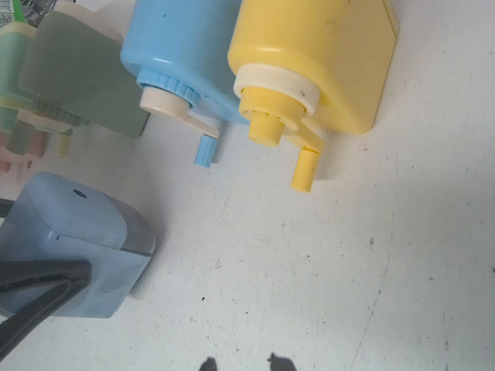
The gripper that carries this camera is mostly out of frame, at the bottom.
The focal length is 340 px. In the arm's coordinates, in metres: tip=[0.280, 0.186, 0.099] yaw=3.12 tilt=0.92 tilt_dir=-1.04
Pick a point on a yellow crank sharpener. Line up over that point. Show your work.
Yellow crank sharpener: pixel (310, 16)
Where the gripper would land: (333, 331)
Gap right in the picture ≈ 0.024 m (as if seen from straight overhead; perspective puts the point's pixel left of the landing spot)
Gap up in the picture ≈ 0.110 m
Picture right, in the arm's axes = (cos(yaw), sin(yaw)) = (cos(3.12), sin(3.12)) = (-1.000, 0.022)
Picture up, in the arm's axes = (-sin(yaw), cos(yaw)) = (-0.022, -1.000)
Move = gap right × picture right + gap up × picture up = 0.024 × (-1.000, 0.022) + 0.110 × (-0.022, -1.000) = (-0.026, -0.109) m
Goal = tip + move = (0.280, 0.186) + (-0.026, -0.109) = (0.254, 0.077) m
Distance to move = √((-0.026)² + (-0.109)²) = 0.112 m
Lined up already (within 0.02 m)? 0.112 ≥ 0.02, so no
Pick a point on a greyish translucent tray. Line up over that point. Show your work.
Greyish translucent tray: pixel (137, 242)
Where the gripper would land: (333, 331)
Gap right in the picture ≈ -0.116 m
Gap up in the picture ≈ 0.043 m
Picture right, in the arm's axes = (cos(yaw), sin(yaw)) = (cos(3.12), sin(3.12)) = (-1.000, 0.022)
Picture up, in the arm's axes = (-sin(yaw), cos(yaw)) = (-0.022, -1.000)
Move = gap right × picture right + gap up × picture up = -0.116 × (-1.000, 0.022) + 0.043 × (-0.022, -1.000) = (0.115, -0.046) m
Goal = tip + move = (0.280, 0.186) + (0.115, -0.046) = (0.395, 0.140) m
Distance to move = √(0.115² + (-0.046)²) = 0.124 m
Lined up already (within 0.02 m)? 0.124 ≥ 0.02, so no
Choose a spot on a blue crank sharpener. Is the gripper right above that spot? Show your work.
Blue crank sharpener: pixel (182, 20)
Where the gripper would land: (333, 331)
Gap right in the picture ≈ -0.037 m
Gap up in the picture ≈ 0.132 m
Picture right, in the arm's axes = (cos(yaw), sin(yaw)) = (cos(3.12), sin(3.12)) = (-1.000, 0.022)
Picture up, in the arm's axes = (-sin(yaw), cos(yaw)) = (-0.022, -1.000)
Move = gap right × picture right + gap up × picture up = -0.037 × (-1.000, 0.022) + 0.132 × (-0.022, -1.000) = (0.034, -0.133) m
Goal = tip + move = (0.280, 0.186) + (0.034, -0.133) = (0.314, 0.053) m
Distance to move = √(0.034² + (-0.133)²) = 0.137 m
Lined up (within 0.02 m)? 0.137 ≥ 0.02, so no
